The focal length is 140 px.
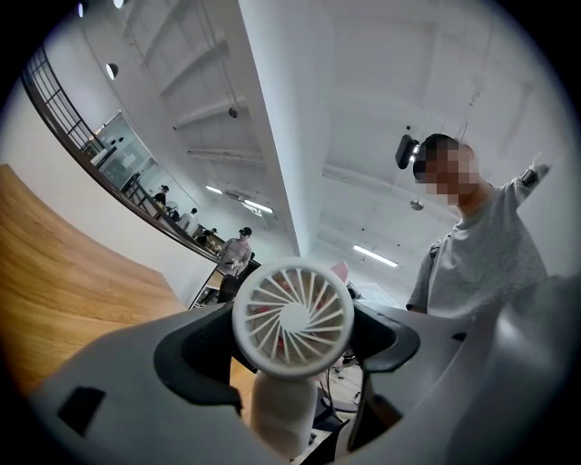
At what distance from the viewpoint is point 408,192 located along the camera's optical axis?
204.7 centimetres

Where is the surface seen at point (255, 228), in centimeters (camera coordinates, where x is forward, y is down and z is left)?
(543.0, -32.6, 136.6)

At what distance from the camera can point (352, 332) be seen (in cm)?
8.3

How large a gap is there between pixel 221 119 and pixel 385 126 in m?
3.650

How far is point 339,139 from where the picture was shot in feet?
6.908

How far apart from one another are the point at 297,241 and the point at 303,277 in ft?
9.922

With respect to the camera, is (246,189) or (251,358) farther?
(246,189)

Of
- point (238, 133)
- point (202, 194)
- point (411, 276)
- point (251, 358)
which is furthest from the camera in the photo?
point (202, 194)

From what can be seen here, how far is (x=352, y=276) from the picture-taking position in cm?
419.4

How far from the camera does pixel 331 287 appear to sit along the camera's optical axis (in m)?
0.097

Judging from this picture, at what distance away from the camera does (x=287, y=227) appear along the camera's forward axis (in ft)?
9.112

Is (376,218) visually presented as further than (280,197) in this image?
Yes

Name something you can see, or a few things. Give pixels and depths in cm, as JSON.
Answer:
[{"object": "small white fan", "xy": [293, 312], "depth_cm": 9.1}]

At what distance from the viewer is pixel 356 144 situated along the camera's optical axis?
79.96 inches

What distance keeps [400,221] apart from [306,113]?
2.873 meters

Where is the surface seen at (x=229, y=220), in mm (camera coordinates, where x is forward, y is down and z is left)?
(5486, -686, 2531)

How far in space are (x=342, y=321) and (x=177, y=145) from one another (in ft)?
21.850

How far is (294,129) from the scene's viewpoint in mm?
1341
